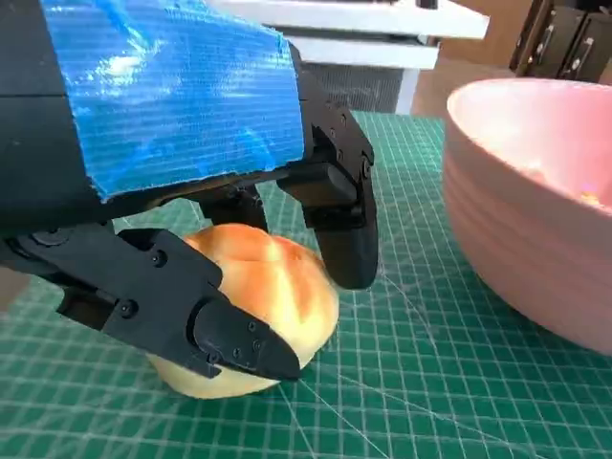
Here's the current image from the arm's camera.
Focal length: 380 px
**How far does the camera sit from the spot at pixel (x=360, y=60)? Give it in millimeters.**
Around 1004 millimetres.

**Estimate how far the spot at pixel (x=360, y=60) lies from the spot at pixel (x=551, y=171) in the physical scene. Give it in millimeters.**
Around 849 millimetres.

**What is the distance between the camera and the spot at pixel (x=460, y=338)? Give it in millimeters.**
Around 187 millimetres.

